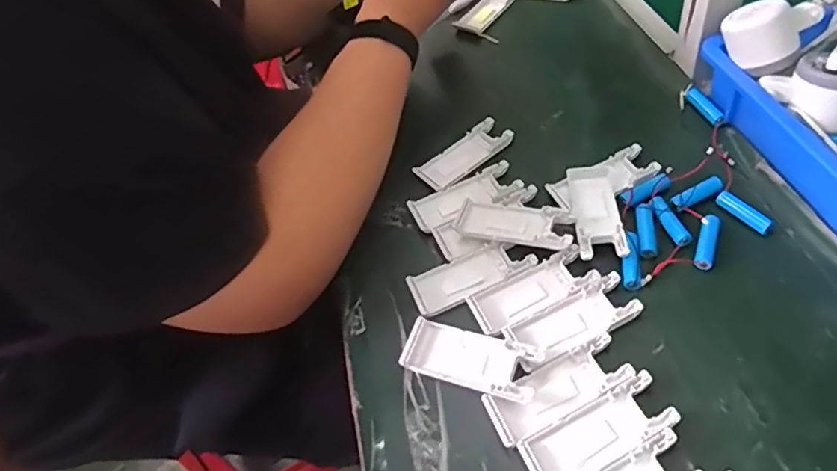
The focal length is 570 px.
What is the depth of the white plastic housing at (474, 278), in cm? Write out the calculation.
Edge pixels: (414, 301), (534, 254)
Physical span: about 10.9 cm
Span in the image = sqrt((534 - 414)^2 + (301 - 254)^2) = 129 px
Distance = focal length * physical span / span in the image = 570 * 10.9 / 129 = 48.2 cm
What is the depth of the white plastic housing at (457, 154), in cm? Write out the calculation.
Edge pixels: (428, 185), (509, 129)
Physical span: about 10.0 cm
Span in the image = sqrt((509 - 428)^2 + (185 - 129)^2) = 98 px
Distance = focal length * physical span / span in the image = 570 * 10.0 / 98 = 58.2 cm
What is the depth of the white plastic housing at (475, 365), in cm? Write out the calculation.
Edge pixels: (399, 357), (534, 394)
Physical span: about 10.5 cm
Span in the image = sqrt((534 - 399)^2 + (394 - 357)^2) = 140 px
Distance = focal length * physical span / span in the image = 570 * 10.5 / 140 = 42.8 cm
